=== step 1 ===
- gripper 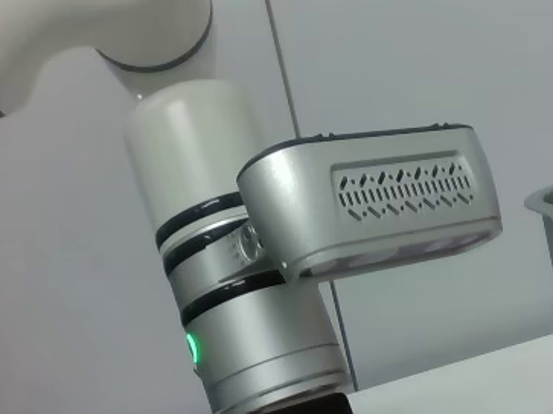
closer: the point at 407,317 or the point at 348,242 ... the point at 348,242
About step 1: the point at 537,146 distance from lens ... 82.9 cm
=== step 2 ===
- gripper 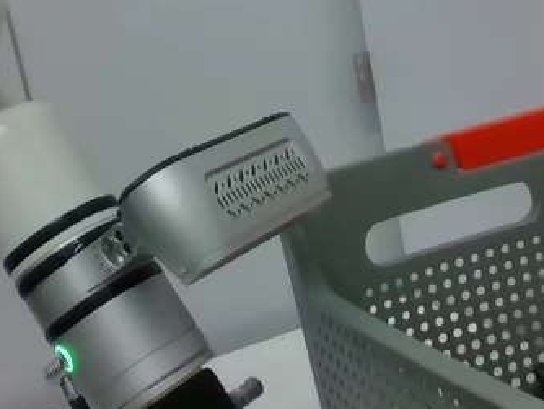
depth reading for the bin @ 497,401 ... 33.1 cm
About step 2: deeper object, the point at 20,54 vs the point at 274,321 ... the point at 274,321
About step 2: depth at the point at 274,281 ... 89.3 cm
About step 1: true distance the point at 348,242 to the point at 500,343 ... 56.4 cm
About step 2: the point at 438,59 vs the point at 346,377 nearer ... the point at 346,377
